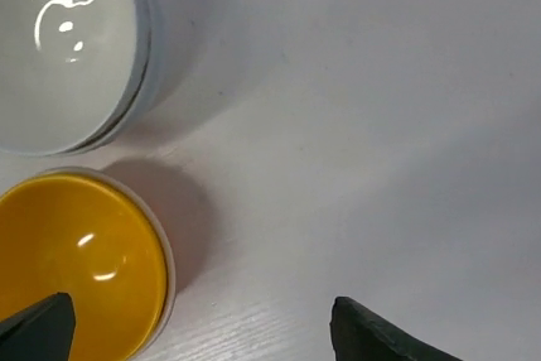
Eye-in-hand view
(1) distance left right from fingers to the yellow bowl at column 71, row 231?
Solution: Left: 8.3 centimeters.
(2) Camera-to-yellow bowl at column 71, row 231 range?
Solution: 29.9 centimeters.
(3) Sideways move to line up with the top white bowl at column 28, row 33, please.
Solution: Left: 10.9 centimeters.
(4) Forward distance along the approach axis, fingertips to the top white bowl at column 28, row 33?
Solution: 20.4 centimeters.
